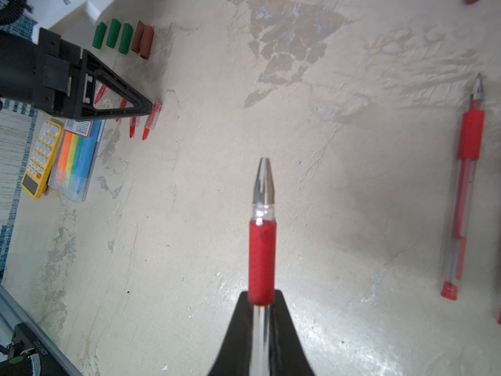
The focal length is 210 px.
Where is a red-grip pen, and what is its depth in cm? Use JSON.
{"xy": [471, 133], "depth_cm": 13.9}
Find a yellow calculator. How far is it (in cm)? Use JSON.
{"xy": [43, 150], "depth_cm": 41.7}
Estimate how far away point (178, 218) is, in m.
0.254
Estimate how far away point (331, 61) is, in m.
0.193
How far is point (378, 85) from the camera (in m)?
0.173
